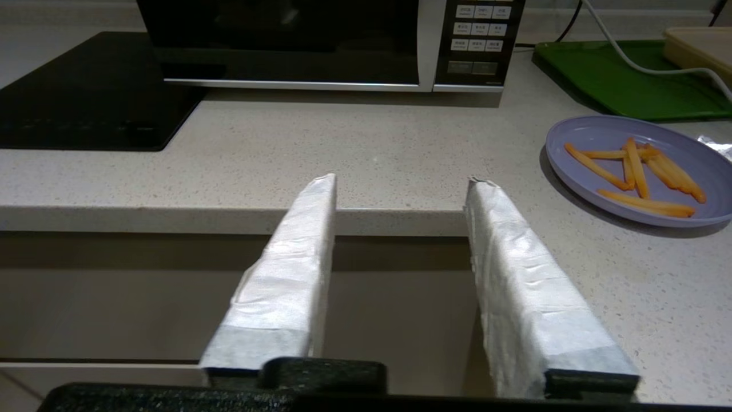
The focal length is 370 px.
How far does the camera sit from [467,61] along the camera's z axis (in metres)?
0.475

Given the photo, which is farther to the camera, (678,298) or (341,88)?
(341,88)

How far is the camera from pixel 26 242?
1.298 ft

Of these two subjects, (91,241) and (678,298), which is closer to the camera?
(678,298)

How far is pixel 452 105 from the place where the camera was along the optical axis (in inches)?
19.13

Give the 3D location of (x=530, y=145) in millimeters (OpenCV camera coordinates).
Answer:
(190, -73, 428)

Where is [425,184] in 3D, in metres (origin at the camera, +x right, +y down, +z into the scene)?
(0.060, -0.024, 0.385)

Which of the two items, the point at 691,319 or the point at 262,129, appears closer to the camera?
the point at 691,319

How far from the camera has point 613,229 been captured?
343 millimetres

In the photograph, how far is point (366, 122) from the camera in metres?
0.466

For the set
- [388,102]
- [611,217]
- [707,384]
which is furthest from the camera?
[388,102]

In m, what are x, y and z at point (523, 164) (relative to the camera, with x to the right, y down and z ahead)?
(0.171, -0.047, 0.404)

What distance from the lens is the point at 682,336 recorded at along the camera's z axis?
265 millimetres

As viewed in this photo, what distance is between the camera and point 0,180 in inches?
16.01

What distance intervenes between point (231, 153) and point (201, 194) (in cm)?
7.2

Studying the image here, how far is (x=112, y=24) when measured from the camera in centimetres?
74.8

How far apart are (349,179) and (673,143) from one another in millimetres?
374

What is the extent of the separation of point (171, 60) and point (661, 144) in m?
0.618

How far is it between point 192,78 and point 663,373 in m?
0.585

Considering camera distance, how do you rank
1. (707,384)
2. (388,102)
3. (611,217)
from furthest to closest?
(388,102), (611,217), (707,384)

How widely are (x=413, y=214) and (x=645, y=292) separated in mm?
203

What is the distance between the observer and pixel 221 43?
46.8cm

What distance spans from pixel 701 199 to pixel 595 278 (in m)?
0.163
